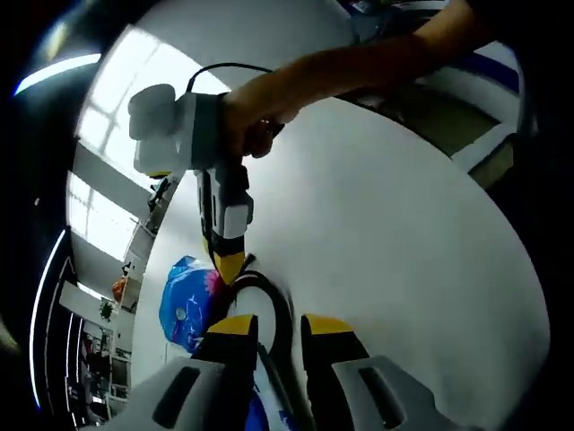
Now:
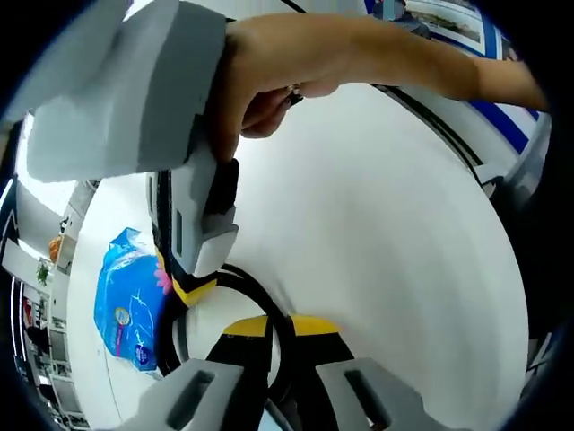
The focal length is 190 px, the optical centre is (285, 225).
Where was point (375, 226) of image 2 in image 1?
[352, 226]
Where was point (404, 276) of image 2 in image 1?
[373, 258]
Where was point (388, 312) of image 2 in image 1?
[360, 287]
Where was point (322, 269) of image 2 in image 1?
[316, 262]
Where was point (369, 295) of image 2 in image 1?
[346, 276]
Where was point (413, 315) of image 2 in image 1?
[381, 289]
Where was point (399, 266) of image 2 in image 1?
[369, 251]
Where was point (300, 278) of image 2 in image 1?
[303, 269]
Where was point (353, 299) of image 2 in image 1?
[335, 279]
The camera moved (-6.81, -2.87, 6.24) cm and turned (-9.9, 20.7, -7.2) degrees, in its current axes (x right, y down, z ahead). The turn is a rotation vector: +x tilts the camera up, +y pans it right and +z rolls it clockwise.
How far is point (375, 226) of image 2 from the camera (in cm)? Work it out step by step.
Same point in image 1: (352, 226)
Lens distortion: too large to triangulate
Depth ~ 13.4 cm
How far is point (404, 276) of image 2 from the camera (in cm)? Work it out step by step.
Same point in image 1: (373, 258)
Lens distortion: too large to triangulate
Depth ~ 11.1 cm
